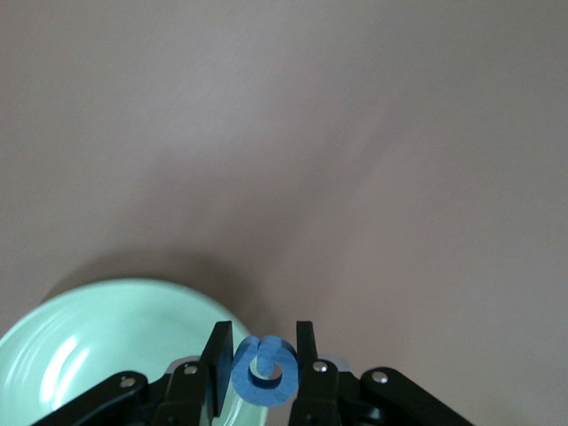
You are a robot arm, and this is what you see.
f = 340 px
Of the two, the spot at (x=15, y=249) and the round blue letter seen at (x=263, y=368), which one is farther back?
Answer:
The spot at (x=15, y=249).
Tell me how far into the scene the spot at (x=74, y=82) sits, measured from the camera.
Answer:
224 mm.
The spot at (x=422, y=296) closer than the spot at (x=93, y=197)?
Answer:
No.
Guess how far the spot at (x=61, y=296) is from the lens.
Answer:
222 mm.
